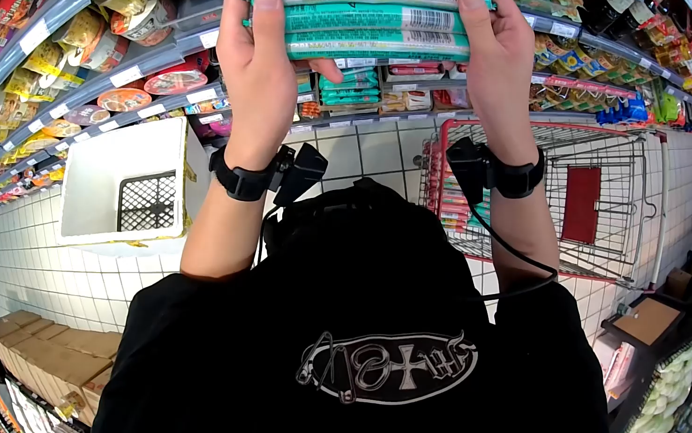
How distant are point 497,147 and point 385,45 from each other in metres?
0.134

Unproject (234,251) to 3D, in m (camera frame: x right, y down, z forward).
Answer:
(-0.115, 0.038, 0.285)

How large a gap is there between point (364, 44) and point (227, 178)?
0.511 ft

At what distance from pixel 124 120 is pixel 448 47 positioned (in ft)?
3.472

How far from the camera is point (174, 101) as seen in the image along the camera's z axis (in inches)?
29.49

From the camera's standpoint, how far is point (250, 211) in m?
0.273

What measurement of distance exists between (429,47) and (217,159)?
0.197 meters

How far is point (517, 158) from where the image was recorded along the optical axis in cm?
21.8

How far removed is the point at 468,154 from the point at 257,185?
0.630 ft

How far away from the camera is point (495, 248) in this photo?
1.081 feet

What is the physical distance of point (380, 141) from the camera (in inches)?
56.78

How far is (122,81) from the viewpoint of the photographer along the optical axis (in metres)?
0.492

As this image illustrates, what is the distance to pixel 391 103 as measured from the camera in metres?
1.223

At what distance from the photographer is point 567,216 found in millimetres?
842

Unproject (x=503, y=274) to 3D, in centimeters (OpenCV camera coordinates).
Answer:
(20.4, 7.6, 33.1)

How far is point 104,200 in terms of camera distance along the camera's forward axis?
1116mm

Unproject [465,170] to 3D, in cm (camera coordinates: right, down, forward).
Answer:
(11.3, -4.2, 25.6)

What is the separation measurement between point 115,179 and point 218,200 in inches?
54.28

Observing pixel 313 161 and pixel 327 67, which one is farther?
pixel 313 161
